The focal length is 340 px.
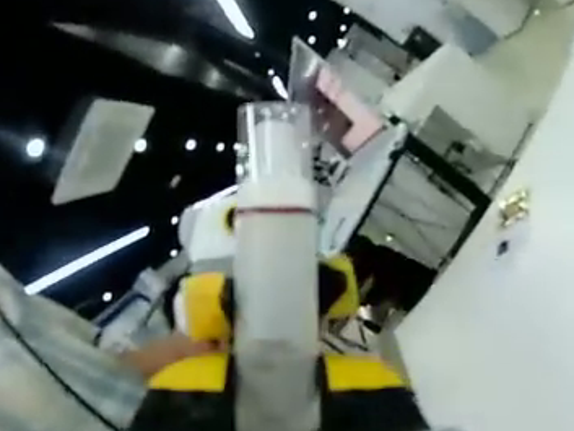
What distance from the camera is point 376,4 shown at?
147.87 inches

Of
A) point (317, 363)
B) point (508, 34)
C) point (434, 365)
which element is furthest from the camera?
point (508, 34)

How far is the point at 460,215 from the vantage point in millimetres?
1663

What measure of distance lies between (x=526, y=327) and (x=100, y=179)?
3.165 metres

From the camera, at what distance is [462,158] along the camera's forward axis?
77.41 inches

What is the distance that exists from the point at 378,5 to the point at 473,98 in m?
2.958

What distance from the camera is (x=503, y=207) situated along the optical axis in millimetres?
442

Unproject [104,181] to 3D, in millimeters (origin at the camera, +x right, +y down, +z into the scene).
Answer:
(-1694, -309, 2840)

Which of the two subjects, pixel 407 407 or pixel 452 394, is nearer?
pixel 407 407

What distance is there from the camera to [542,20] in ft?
6.701

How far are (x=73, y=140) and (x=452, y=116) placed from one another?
253.9 centimetres

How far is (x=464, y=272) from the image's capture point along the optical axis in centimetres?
45.2

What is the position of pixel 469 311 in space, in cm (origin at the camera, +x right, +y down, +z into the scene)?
(23.7, 12.6, 38.6)

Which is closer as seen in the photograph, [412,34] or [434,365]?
[434,365]

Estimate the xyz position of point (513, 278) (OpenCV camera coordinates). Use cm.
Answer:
(27.2, 7.8, 34.0)

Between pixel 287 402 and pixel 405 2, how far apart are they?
4633 millimetres

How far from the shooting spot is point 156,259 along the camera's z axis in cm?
577.0

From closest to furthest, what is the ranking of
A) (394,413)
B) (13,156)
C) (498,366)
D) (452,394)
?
1. (394,413)
2. (498,366)
3. (452,394)
4. (13,156)

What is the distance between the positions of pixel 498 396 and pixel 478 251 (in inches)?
9.57

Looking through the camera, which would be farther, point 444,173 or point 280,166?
point 444,173

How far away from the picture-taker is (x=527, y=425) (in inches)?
7.61

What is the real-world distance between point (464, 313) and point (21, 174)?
9.821 ft

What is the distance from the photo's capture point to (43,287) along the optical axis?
3.221m
